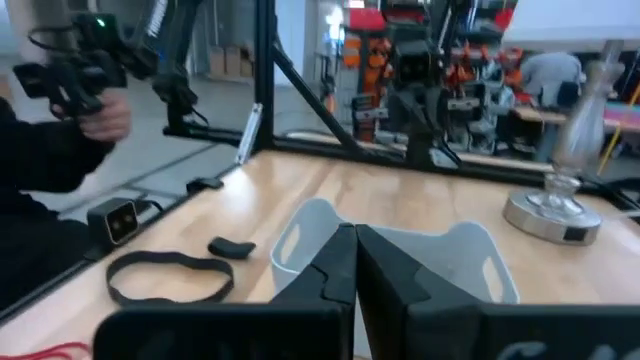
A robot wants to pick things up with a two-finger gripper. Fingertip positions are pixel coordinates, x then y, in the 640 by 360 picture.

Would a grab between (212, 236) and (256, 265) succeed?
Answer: Yes

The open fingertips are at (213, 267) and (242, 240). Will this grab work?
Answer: No

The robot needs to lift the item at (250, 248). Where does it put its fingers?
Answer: [[196, 248], [268, 253]]

